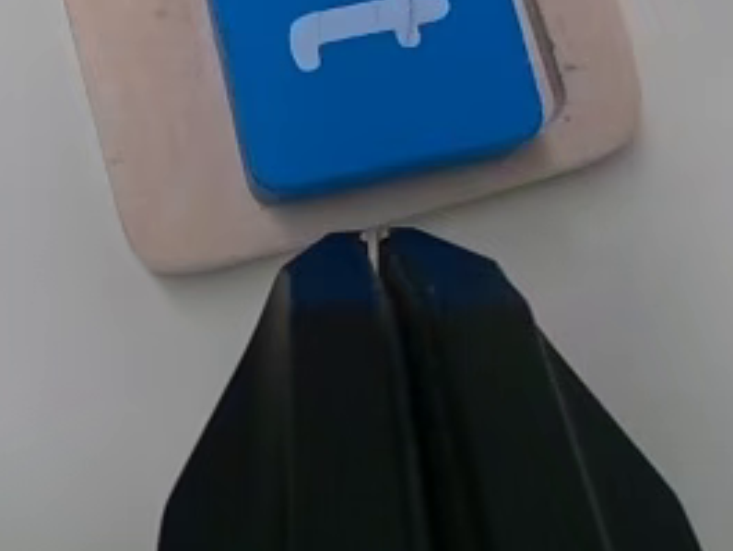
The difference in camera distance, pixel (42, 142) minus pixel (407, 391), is 4 cm.
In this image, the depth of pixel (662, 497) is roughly 7 cm.
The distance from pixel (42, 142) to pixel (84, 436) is 3 cm.
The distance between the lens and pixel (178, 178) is 11 cm.
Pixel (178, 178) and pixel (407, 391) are 4 cm apart.
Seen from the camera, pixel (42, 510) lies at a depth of 11 cm.
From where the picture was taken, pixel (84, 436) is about 11 cm away.
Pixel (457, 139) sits 10 cm from the camera.
